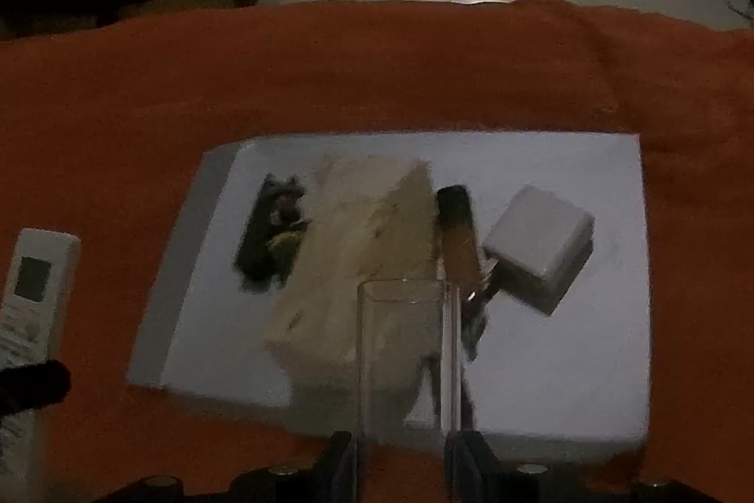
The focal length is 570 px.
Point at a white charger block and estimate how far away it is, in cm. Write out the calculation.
Position in the image: (537, 243)
Opposite edges: (512, 295), (563, 199)
Apparent span = sqrt((563 - 512)**2 + (295 - 199)**2) = 109 px
True span ~ 7.6 cm
Distance from the camera = focal length * true span / apparent span = 570 * 7.6 / 109 = 39.7 cm
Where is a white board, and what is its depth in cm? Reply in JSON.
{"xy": [605, 364], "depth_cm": 35.6}
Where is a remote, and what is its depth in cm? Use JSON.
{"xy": [35, 296], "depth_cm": 21.0}
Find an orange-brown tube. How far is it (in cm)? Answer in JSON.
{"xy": [458, 243], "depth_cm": 38.9}
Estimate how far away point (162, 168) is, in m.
0.515
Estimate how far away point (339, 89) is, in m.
0.511
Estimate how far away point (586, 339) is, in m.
0.365
